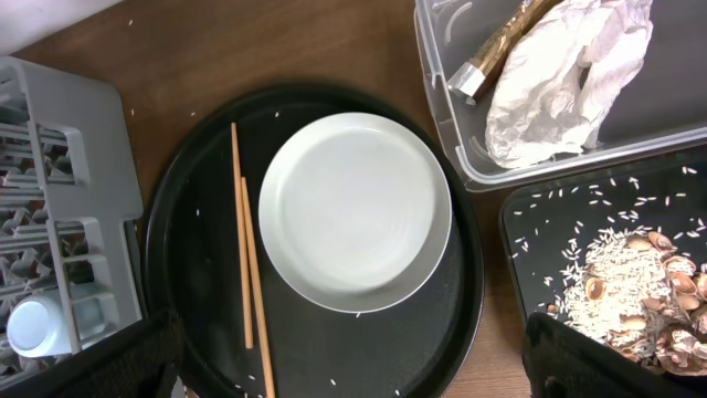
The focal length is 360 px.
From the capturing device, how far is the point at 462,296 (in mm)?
327

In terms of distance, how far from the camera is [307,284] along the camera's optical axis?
0.357 metres

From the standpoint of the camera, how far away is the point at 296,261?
365mm

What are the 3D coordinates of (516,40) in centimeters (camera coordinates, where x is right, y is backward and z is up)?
(13.7, -29.5, 13.0)

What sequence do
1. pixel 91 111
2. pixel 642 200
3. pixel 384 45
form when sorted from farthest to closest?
pixel 91 111
pixel 384 45
pixel 642 200

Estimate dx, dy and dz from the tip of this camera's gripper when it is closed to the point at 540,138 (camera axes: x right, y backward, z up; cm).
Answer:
(14.4, -17.4, 7.9)

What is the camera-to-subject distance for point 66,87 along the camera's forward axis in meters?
0.374

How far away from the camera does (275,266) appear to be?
354mm

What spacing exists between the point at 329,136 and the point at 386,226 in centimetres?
10.4

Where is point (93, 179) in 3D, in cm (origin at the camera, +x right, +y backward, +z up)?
(-26.9, -37.2, 1.9)

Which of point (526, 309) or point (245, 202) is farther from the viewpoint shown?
point (245, 202)

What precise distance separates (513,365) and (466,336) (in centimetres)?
5.1

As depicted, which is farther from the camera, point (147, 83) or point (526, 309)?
point (147, 83)

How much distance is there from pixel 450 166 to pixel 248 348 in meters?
0.284

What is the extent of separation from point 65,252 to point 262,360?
0.719 ft

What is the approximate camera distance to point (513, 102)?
0.957 ft

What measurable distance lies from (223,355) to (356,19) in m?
0.385

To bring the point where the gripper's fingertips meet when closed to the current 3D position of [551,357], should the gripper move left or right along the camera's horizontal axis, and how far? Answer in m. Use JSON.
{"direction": "right", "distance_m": 0.046}

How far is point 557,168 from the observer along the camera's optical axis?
0.978 ft

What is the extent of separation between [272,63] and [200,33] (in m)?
0.102

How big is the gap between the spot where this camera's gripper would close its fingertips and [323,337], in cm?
29.0

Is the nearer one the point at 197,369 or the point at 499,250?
the point at 499,250

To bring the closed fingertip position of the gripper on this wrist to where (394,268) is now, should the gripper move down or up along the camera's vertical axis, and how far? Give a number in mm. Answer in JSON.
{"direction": "down", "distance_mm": 32}

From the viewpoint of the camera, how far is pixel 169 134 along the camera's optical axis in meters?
0.417

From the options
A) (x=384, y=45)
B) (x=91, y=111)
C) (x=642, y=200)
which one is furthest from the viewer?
(x=91, y=111)

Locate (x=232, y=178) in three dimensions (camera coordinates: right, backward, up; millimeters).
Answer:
(-129, -391, 21)

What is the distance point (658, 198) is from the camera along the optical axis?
290 millimetres
